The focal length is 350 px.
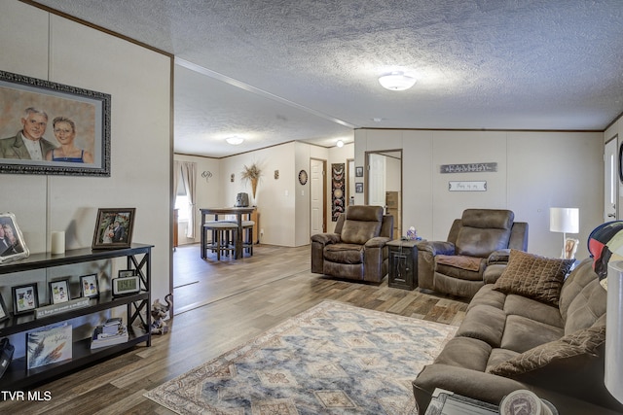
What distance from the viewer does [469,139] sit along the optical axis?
19.1 feet

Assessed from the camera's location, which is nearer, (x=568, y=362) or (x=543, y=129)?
(x=568, y=362)

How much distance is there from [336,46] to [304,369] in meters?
2.42

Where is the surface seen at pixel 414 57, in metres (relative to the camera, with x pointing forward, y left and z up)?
(2.95, -0.87, 1.27)

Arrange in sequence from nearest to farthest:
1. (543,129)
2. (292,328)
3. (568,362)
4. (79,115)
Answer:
(568,362), (79,115), (292,328), (543,129)

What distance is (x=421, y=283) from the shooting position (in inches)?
163

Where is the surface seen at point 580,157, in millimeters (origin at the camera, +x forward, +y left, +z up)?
(5199, -4020, 741)

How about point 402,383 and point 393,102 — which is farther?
point 393,102

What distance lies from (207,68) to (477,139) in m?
4.43

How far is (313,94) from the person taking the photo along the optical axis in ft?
14.1

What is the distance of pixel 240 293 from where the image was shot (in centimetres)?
407

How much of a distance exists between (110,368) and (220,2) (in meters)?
2.47

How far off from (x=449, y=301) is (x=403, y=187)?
2822 millimetres

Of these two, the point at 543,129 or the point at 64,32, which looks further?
the point at 543,129

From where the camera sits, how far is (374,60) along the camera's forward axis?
3.06 metres

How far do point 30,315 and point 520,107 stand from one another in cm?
506

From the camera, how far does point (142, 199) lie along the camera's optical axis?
9.69 feet

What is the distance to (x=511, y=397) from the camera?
0.91 metres

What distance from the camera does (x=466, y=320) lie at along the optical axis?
2.09 meters

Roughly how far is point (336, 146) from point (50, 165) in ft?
22.6

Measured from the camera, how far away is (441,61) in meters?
3.00

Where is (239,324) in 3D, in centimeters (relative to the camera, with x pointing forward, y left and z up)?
(308, 63, -103)

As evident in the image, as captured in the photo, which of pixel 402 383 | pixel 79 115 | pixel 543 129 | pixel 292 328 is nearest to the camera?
pixel 402 383
